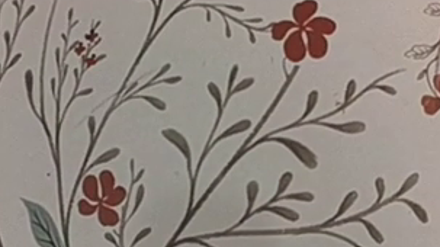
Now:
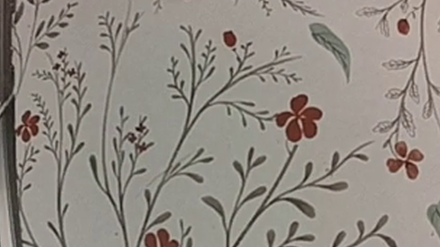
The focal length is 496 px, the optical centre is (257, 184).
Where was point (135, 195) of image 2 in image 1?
[76, 123]
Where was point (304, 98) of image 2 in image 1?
[312, 4]
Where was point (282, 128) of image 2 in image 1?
[279, 42]
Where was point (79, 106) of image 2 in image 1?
[20, 9]
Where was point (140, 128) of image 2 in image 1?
[90, 36]
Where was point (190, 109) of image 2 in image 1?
[158, 13]
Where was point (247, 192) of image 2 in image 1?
[224, 126]
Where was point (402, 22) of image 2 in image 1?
out of view
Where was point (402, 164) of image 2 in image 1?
out of view
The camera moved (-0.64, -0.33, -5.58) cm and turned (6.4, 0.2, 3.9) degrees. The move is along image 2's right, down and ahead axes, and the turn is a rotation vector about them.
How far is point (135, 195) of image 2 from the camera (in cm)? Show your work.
In image 1: (76, 123)
Lens distortion: too large to triangulate
Depth by eye ≈ 20.3 cm
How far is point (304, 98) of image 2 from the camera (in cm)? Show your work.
In image 1: (312, 4)
Lens distortion: too large to triangulate
Depth by eye ≈ 20.3 cm
